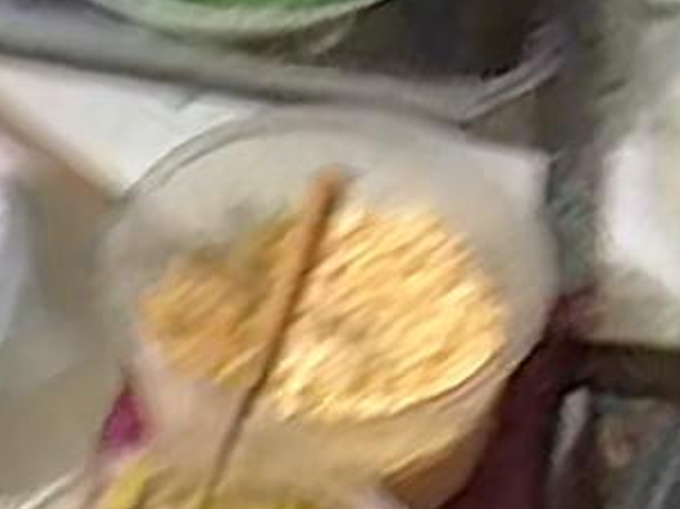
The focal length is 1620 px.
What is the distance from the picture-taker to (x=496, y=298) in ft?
2.023

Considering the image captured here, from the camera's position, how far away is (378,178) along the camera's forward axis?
0.647 meters

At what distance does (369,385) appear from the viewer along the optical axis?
59.8cm

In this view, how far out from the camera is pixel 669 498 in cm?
113.7

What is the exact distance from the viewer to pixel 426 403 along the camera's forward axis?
1.908 feet

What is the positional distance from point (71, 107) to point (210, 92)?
0.073 metres

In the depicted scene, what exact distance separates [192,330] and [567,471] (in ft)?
1.819

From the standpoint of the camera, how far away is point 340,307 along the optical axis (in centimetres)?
61.8

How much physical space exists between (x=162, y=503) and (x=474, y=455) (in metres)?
0.119

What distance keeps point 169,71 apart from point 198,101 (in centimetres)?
2.1

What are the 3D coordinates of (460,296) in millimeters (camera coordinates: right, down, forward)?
(47, 16, 627)

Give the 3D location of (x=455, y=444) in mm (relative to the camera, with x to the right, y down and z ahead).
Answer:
(41, 67, 571)

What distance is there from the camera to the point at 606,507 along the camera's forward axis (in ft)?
3.711

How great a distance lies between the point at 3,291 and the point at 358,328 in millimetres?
135

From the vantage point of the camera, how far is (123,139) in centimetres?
77.1

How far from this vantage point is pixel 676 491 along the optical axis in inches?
44.84

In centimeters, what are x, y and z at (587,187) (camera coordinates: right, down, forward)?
(11.8, -3.2, 77.6)
